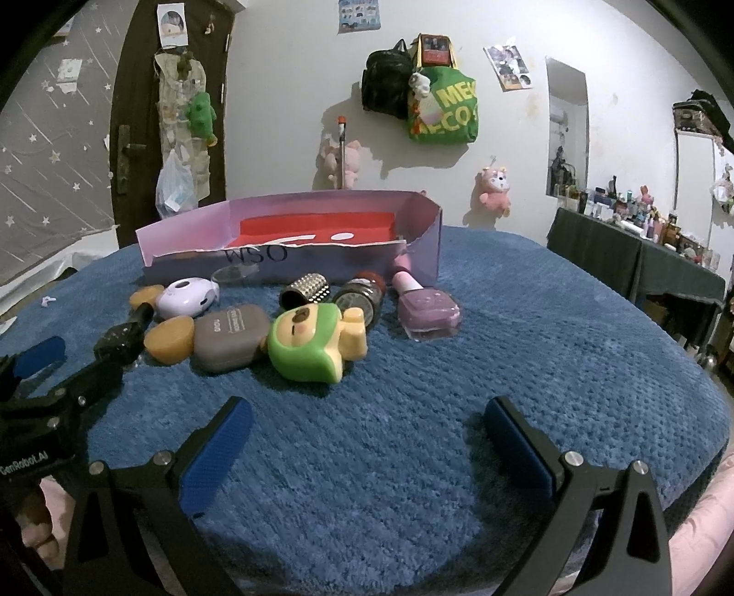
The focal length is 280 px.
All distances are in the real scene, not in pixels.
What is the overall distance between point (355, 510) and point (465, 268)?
26.4cm

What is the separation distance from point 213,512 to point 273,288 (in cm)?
19.4

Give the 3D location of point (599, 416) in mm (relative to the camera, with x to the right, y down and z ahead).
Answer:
(117, 50, 99)

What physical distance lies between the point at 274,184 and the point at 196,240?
3.812ft

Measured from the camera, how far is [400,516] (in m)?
0.075

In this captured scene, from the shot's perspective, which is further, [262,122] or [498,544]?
[262,122]

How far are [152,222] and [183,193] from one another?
0.167 meters

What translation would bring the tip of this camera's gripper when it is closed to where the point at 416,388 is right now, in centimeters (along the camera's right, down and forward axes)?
(2.2, -0.3, 0.1)

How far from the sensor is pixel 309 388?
0.130m

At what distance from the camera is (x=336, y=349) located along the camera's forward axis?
12.3 cm

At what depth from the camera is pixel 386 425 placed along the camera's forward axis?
0.111m

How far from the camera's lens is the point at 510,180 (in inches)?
46.84

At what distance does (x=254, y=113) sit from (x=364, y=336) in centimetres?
157.7

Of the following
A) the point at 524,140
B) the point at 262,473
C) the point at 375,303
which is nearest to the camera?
the point at 262,473

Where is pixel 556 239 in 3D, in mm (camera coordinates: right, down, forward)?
(1023, -428, 1231)

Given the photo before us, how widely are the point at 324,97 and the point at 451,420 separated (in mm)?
1498

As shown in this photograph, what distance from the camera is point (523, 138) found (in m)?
1.064

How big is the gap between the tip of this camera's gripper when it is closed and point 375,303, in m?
0.060

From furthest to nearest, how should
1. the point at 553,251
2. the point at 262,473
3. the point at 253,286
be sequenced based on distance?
the point at 553,251
the point at 253,286
the point at 262,473

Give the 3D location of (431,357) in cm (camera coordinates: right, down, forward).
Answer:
(3.5, 2.1, 15.1)

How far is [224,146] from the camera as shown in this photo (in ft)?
3.908

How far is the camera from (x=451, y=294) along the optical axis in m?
0.225

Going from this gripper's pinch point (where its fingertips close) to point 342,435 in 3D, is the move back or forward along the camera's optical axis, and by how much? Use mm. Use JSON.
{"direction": "back", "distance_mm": 23}

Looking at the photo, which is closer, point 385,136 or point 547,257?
point 547,257

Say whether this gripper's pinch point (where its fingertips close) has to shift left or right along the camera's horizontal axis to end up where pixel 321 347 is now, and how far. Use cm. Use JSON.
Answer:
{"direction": "left", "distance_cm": 2.1}

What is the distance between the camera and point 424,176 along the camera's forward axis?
1.236 meters

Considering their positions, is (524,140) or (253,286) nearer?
(253,286)
